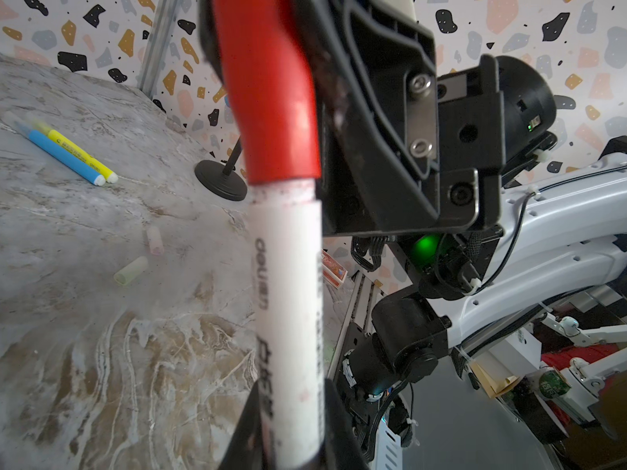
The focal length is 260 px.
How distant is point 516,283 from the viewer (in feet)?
1.007

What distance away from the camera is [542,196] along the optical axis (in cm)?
26.1

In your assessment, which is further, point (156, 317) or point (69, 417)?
point (156, 317)

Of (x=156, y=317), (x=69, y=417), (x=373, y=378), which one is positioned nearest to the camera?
(x=69, y=417)

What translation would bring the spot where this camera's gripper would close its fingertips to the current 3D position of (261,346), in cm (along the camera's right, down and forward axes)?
(-0.5, -3.2, -4.1)

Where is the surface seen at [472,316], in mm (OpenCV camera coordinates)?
(178, 87, 307)

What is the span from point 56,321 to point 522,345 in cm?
81.3

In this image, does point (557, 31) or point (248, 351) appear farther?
point (557, 31)

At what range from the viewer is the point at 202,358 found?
26.7cm

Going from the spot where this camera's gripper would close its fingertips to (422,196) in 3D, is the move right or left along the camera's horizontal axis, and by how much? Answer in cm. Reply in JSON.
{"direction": "right", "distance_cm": 4.1}

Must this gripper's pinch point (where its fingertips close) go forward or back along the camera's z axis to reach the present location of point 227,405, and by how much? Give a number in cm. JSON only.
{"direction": "forward", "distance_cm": 15.6}

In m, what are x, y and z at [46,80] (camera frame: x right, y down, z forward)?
(-0.464, -0.252, 0.440)

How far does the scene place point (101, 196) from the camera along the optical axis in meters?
0.336

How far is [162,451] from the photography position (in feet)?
0.638

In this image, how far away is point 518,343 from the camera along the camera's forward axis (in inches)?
24.11

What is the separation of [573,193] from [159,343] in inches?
16.40

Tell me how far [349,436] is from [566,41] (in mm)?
699

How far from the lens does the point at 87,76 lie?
53.6 cm

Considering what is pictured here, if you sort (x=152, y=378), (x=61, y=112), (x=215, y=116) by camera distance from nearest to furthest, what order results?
(x=152, y=378) < (x=61, y=112) < (x=215, y=116)

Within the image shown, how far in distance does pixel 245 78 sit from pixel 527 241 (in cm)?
29.4

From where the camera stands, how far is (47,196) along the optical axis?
28.7cm

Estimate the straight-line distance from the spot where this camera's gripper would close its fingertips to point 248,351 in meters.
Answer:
0.239

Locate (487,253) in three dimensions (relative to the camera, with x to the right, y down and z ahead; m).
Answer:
(0.143, 0.015, 0.226)

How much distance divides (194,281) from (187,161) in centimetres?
31.0

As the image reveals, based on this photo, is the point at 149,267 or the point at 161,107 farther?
the point at 161,107

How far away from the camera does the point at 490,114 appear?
0.104 meters

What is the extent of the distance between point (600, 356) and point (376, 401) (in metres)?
1.085
